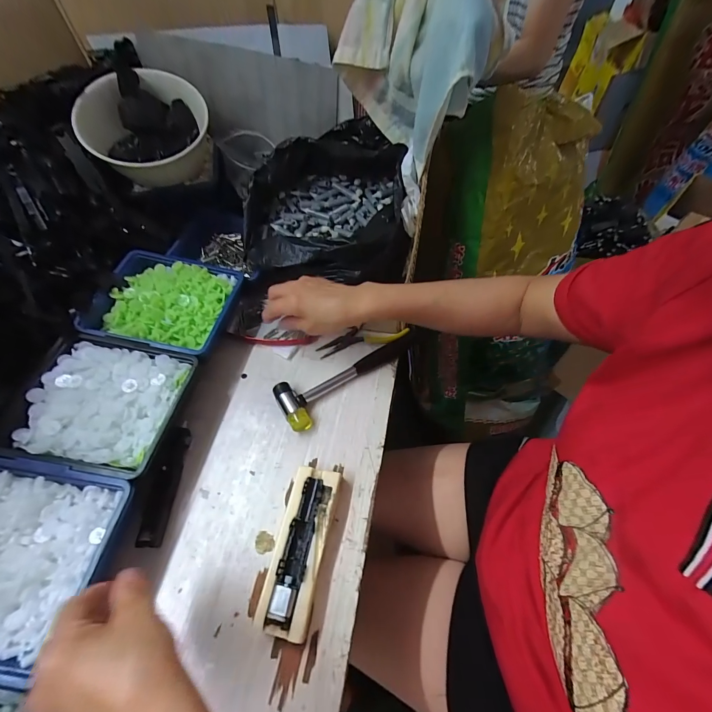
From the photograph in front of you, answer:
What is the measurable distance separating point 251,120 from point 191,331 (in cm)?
40.5

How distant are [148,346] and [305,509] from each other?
0.265 meters

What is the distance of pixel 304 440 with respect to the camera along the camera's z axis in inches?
15.36

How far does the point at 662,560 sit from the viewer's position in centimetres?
18.8

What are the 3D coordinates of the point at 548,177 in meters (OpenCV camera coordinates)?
(0.274, -0.253, 0.474)

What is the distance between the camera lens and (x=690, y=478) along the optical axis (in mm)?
187

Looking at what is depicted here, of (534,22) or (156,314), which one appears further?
(534,22)

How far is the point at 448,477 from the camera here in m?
0.470

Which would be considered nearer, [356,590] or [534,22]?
[356,590]

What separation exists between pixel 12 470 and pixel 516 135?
0.666 m

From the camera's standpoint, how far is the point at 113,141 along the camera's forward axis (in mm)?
478

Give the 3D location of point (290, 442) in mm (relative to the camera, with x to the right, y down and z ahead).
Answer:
(-76, 101, 389)

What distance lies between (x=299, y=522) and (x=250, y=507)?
6.3 cm

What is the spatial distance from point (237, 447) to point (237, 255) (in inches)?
12.03

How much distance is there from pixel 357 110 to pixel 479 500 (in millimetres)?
995

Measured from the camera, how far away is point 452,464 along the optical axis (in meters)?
0.477

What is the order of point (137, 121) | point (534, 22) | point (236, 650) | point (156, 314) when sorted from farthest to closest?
point (534, 22) > point (137, 121) > point (156, 314) > point (236, 650)

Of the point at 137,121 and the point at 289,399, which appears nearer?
the point at 289,399

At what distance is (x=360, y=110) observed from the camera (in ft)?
1.654

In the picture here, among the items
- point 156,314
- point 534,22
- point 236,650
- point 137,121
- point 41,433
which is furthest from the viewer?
point 534,22

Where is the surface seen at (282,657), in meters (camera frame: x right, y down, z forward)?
(-0.063, 0.258, 0.286)

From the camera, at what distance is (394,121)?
1.588 feet

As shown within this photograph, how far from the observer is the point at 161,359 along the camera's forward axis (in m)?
0.390
